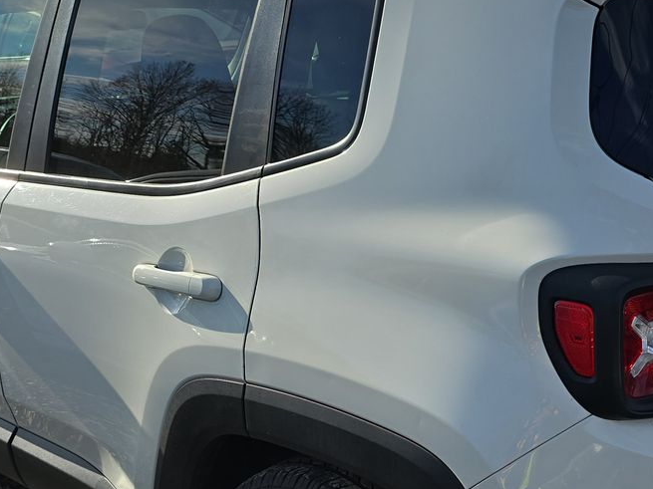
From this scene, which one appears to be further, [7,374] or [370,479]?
[7,374]

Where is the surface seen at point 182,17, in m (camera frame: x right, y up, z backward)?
(-0.33, 0.53, -2.54)

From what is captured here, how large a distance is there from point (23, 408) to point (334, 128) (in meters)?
1.37

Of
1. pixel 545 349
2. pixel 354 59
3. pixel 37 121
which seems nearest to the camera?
pixel 545 349

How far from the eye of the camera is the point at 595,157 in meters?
1.76

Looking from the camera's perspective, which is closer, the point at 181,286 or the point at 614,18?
the point at 614,18

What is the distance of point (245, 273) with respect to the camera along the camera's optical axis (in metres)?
2.20

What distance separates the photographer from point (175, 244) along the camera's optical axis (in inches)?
92.7

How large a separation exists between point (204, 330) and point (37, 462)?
938 mm

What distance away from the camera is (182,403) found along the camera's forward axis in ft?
7.67

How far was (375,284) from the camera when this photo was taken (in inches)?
76.9

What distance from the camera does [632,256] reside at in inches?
67.0

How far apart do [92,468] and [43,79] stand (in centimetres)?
103

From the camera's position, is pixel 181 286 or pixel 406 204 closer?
pixel 406 204

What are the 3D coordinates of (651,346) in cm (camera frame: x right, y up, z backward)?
(54, -17, -172)

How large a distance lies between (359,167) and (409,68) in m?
0.21

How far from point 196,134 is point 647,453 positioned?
1.24 metres

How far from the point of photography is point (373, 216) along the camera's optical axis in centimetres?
199

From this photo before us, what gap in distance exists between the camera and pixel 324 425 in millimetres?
2007

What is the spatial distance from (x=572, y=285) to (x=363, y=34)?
2.33 ft

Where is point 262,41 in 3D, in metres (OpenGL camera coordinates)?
(-0.13, 0.44, -2.32)

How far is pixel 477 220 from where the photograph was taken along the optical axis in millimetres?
1834

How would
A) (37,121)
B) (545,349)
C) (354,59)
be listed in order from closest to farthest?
(545,349) < (354,59) < (37,121)
